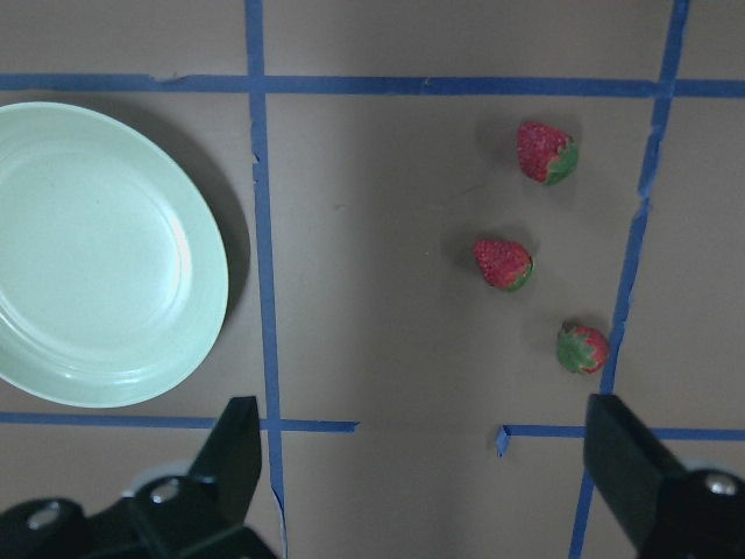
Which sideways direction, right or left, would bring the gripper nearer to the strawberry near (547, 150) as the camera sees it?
right
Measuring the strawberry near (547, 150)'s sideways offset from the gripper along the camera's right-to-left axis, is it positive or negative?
negative
